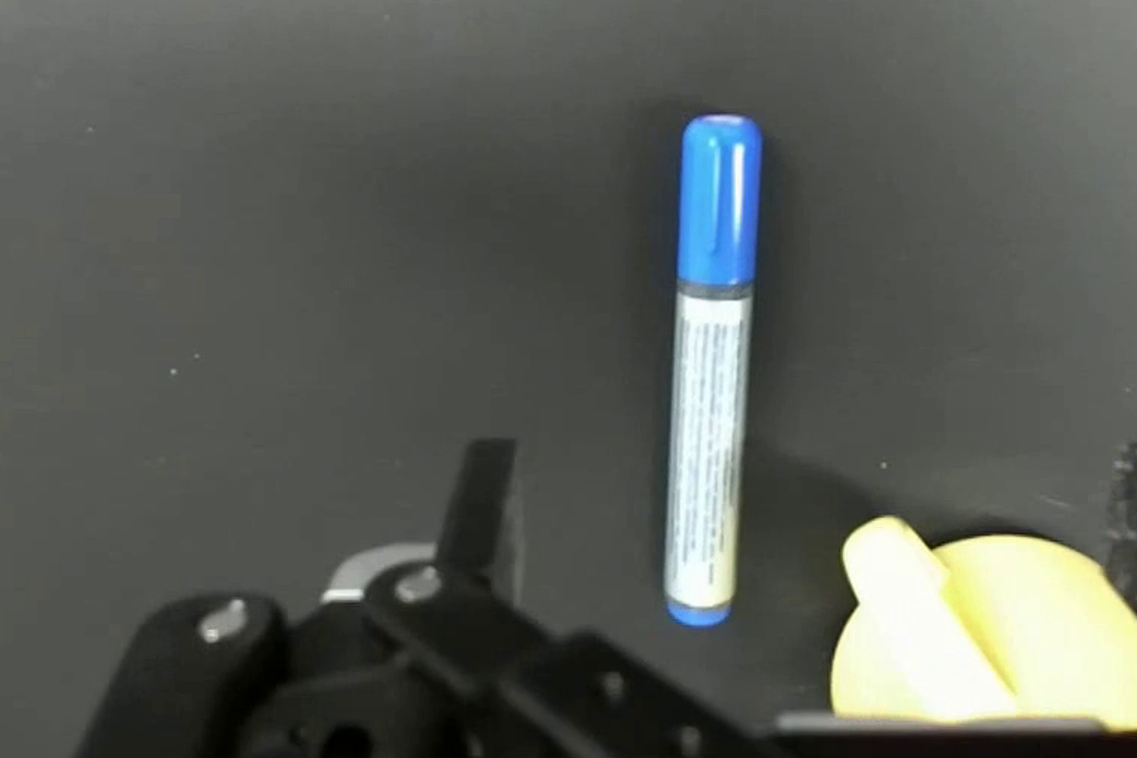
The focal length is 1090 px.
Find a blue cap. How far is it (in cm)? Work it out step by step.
Pixel: (719, 138)
Opposite edges: (714, 284), (723, 115)
Size in pixels = sqrt((723 - 714)^2 + (284 - 115)^2) = 169 px
Actual size ≈ 3.8 cm
Distance = focal length * actual size / size in pixels = 1090 * 3.8 / 169 = 24.5 cm
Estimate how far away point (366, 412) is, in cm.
27.9
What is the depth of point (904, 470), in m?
0.29
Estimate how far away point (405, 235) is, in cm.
26.3
